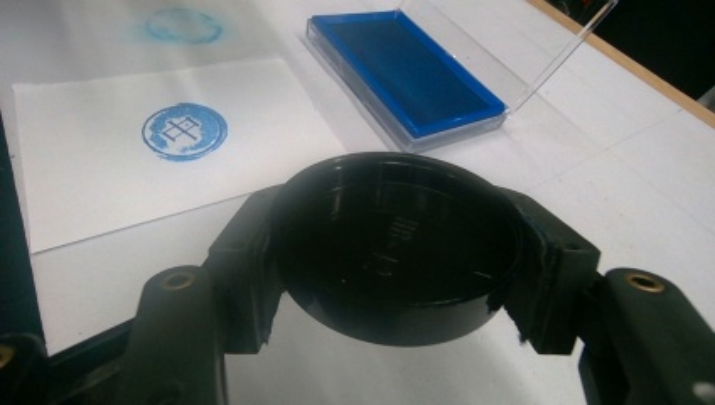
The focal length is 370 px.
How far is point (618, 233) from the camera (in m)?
0.22
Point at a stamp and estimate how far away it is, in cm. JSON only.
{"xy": [184, 130], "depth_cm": 19.6}
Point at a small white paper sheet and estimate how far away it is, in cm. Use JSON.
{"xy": [147, 145], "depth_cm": 18.5}
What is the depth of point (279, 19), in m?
0.29
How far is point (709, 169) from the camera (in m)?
0.29
